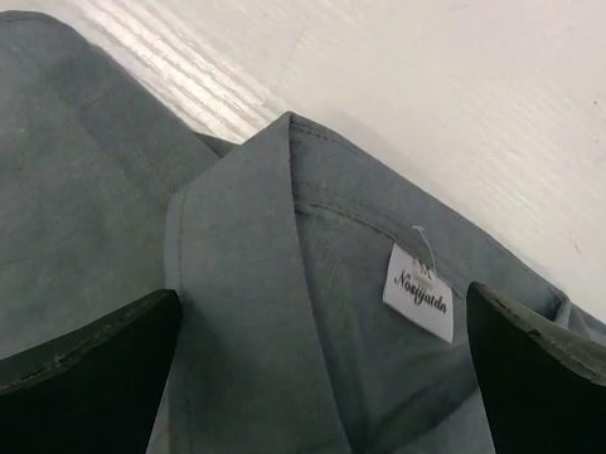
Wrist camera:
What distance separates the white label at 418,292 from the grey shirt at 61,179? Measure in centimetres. 12.5 centimetres.
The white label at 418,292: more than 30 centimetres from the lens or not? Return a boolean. False
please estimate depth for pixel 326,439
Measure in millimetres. 133 millimetres.
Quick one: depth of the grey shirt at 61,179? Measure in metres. 0.170 metres.
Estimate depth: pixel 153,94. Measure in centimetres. 19.7 centimetres.
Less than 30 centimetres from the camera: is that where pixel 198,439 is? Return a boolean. True
